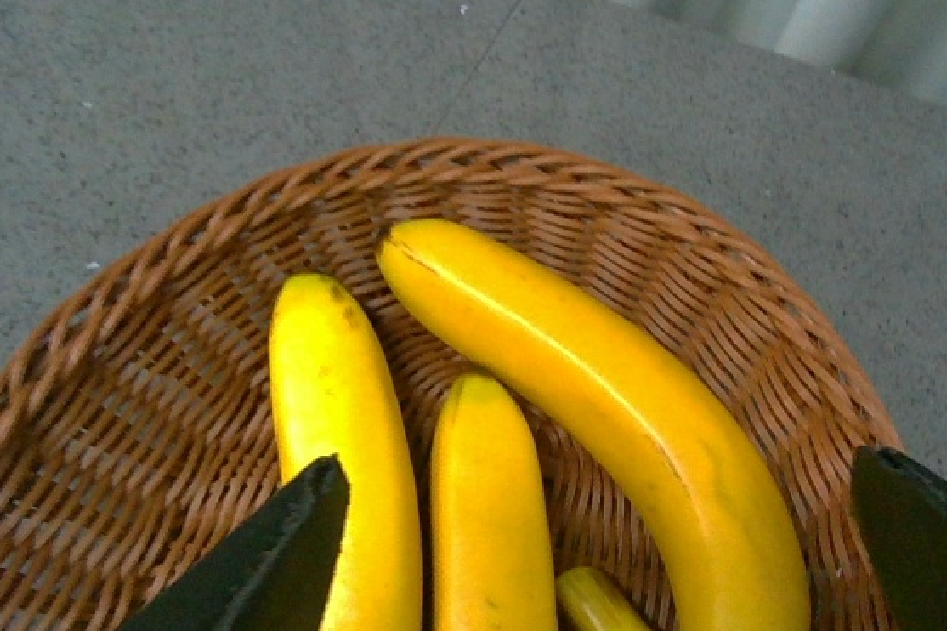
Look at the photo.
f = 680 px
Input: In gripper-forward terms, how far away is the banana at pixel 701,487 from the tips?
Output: 6.9 centimeters
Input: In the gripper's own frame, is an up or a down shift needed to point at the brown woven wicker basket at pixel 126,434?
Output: down
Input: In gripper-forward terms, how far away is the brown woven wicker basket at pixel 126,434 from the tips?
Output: 8.3 centimeters
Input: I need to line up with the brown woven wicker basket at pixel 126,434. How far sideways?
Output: left by 12.9 centimeters
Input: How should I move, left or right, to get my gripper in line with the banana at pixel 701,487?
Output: right
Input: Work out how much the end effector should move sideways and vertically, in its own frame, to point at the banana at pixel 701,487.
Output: right by 4.3 centimeters, then down by 7.1 centimeters
